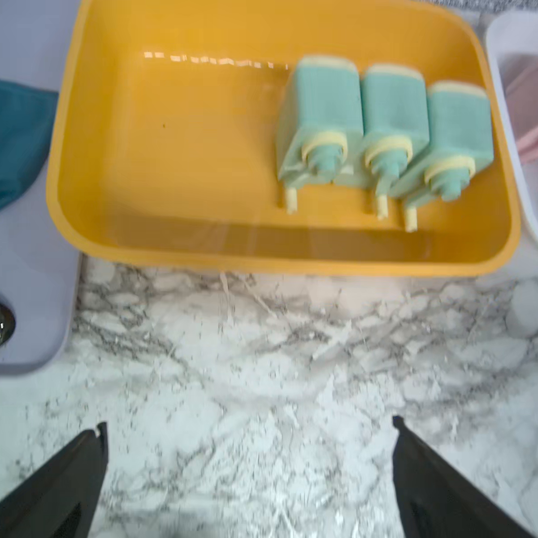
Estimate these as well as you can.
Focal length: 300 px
- gripper-frame offset to the pale green sharpener at x=319, y=126: right by 5.7 cm; up by 7.9 cm; forward by 17.8 cm
- the yellow bin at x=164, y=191 lateral side relative to the gripper: left
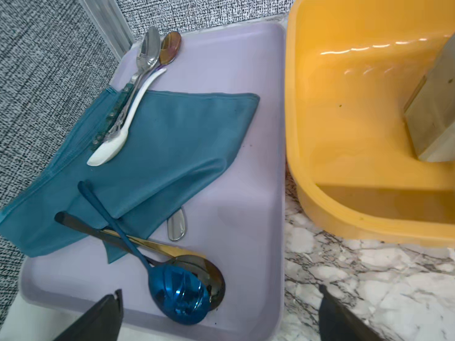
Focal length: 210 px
- gripper-frame offset to the yellow bin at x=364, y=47: right by 17.4 cm; up by 11.6 cm; forward by 22.0 cm
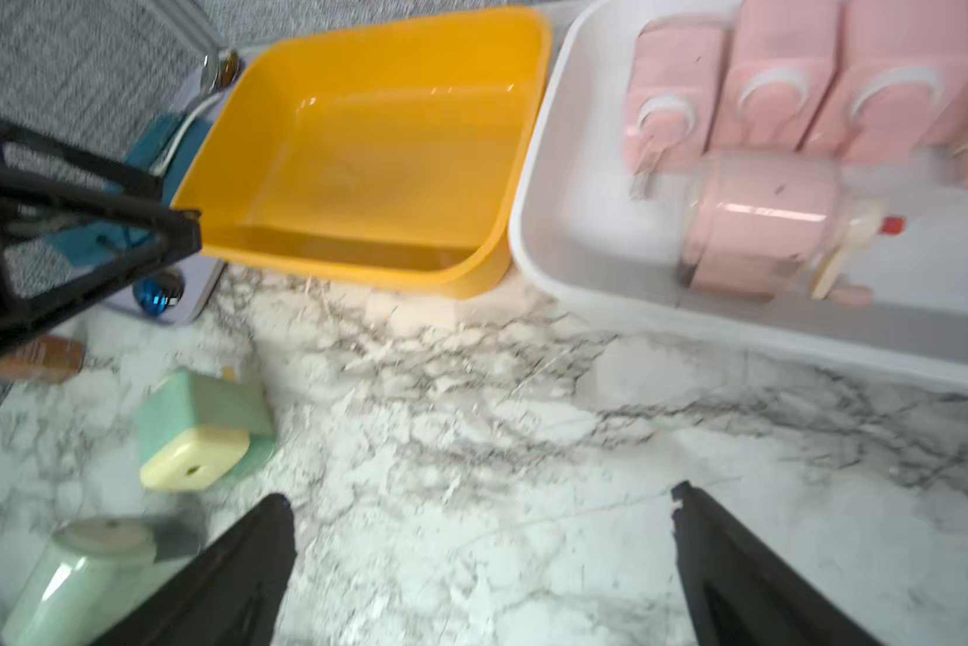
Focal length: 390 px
- gripper-frame offset to the yellow box at x=353, y=177: left by 14.7 cm; up by 0.1 cm; forward by 38.4 cm
